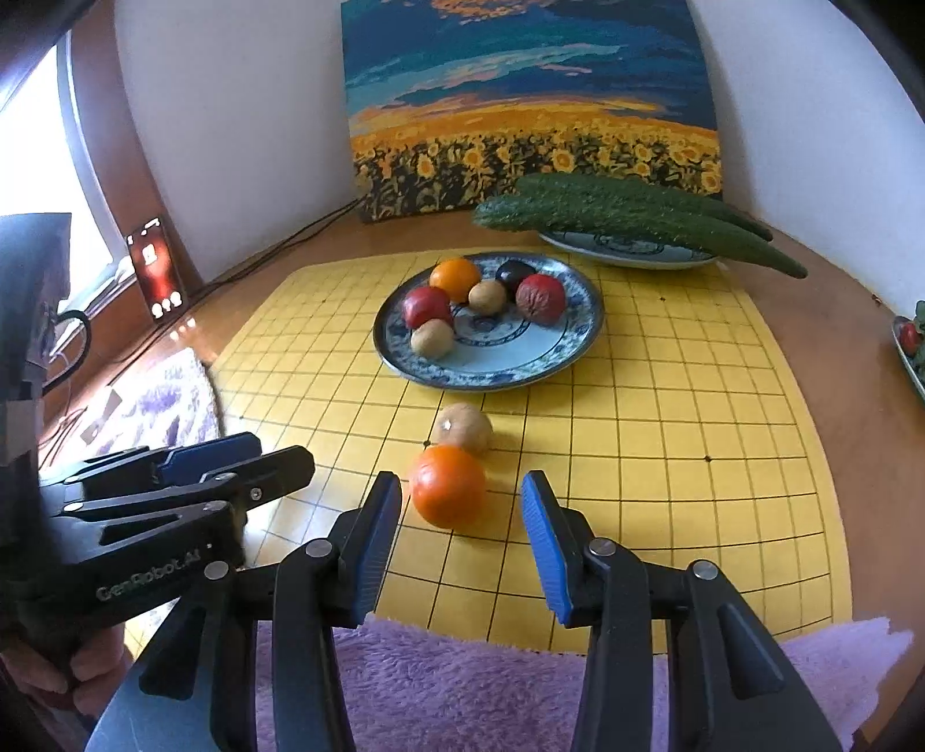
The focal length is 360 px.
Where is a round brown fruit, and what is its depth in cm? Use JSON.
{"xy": [464, 428], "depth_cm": 15.2}
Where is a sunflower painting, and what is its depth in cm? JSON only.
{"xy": [532, 110], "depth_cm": 33.3}
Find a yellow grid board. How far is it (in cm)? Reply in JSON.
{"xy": [694, 417], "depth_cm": 16.0}
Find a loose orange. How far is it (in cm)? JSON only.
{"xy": [448, 486], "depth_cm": 12.9}
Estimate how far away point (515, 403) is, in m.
0.188
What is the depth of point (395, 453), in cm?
17.8
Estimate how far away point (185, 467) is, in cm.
12.7
